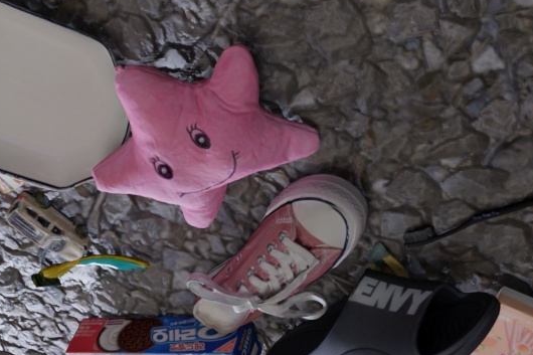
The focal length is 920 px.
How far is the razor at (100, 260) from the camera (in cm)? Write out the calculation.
Opposite edges: (33, 283), (146, 261)
Actual size across the view ≈ 12.1 cm
Size in the image = sqrt((146 - 33)^2 + (283 - 261)^2) = 115 px
Distance = focal length * actual size / size in the image = 920 * 12.1 / 115 = 96.8 cm
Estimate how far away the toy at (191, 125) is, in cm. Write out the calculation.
Opposite edges: (112, 152), (315, 152)
Actual size across the view ≈ 17.4 cm
Size in the image = 315 - 112 = 203 px
Distance = focal length * actual size / size in the image = 920 * 17.4 / 203 = 78.9 cm
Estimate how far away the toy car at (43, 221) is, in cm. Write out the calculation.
Opposite edges: (15, 200), (85, 255)
Actual size across the view ≈ 9.2 cm
Size in the image = sqrt((85 - 15)^2 + (255 - 200)^2) = 89 px
Distance = focal length * actual size / size in the image = 920 * 9.2 / 89 = 95.1 cm
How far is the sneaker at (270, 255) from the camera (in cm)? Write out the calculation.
Opposite edges: (209, 327), (358, 188)
Actual size across the view ≈ 19.2 cm
Size in the image = sqrt((358 - 209)^2 + (327 - 188)^2) = 204 px
Distance = focal length * actual size / size in the image = 920 * 19.2 / 204 = 86.6 cm
